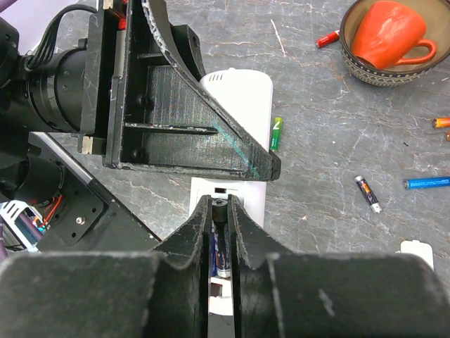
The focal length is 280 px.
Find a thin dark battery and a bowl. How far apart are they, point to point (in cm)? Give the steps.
Thin dark battery: pixel (369, 196), depth ≈ 29.0 cm
Bowl: pixel (389, 77), depth ≈ 27.6 cm
Offset across the image ≈ 12.3 cm
Depth offset = 29.0 - 27.6 = 1.4 cm
Total distance = sqrt(offset across the image^2 + depth offset^2) = sqrt(12.3^2 + 1.4^2) = 12.4 cm
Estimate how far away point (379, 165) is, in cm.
30.6
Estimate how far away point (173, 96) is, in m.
0.152
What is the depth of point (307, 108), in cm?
34.4
